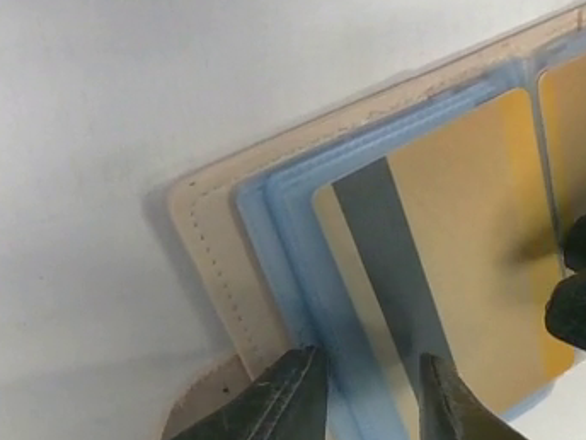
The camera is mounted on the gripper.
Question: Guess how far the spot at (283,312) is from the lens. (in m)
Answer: The camera is 0.144 metres from the spot at (283,312).

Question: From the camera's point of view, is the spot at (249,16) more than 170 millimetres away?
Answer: No.

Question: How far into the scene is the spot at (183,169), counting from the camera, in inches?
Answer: I'd say 5.2 inches.

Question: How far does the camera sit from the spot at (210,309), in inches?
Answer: 5.6 inches from the camera.

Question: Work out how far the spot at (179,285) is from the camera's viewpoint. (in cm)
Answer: It's roughly 13.9 centimetres from the lens.

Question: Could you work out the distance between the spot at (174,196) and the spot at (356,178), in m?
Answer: Best guess: 0.036 metres.

